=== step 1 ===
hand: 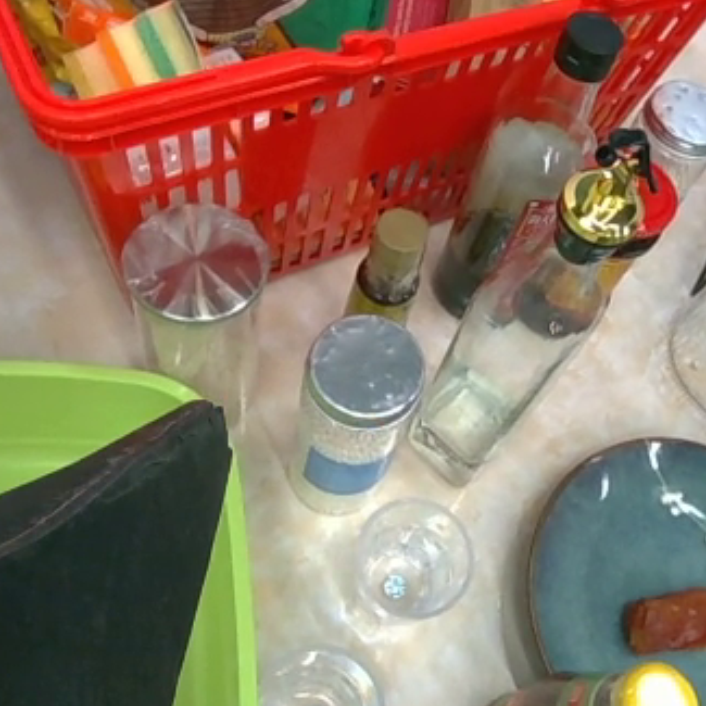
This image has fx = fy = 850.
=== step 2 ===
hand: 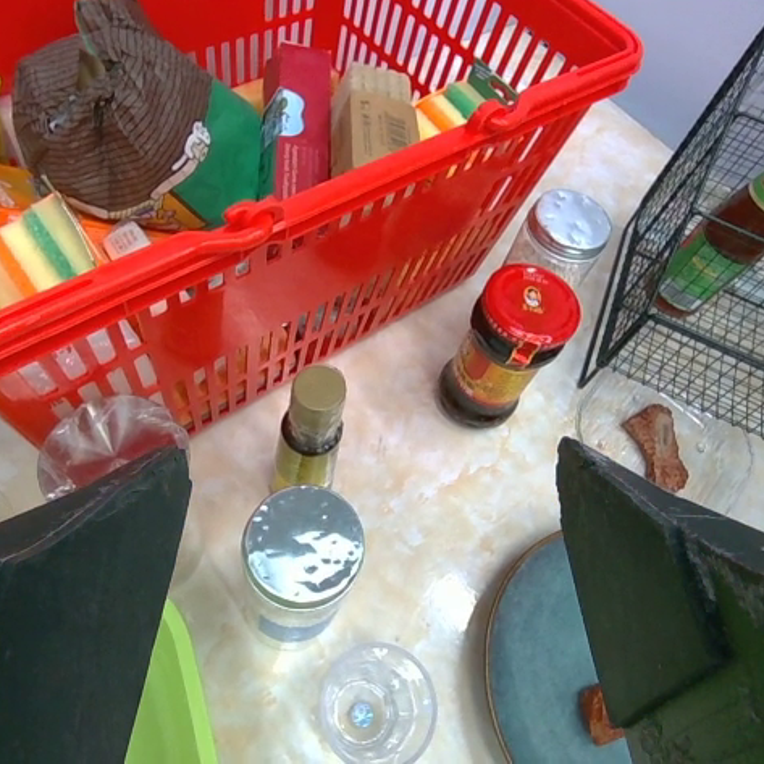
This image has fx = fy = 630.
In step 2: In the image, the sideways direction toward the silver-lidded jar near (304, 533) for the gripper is left.
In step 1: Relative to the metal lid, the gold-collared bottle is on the right in the image.
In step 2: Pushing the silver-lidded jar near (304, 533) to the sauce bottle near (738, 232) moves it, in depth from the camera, farther
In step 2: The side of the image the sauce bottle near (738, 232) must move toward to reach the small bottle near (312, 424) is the left.
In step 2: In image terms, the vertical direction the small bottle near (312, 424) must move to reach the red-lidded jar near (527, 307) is up.
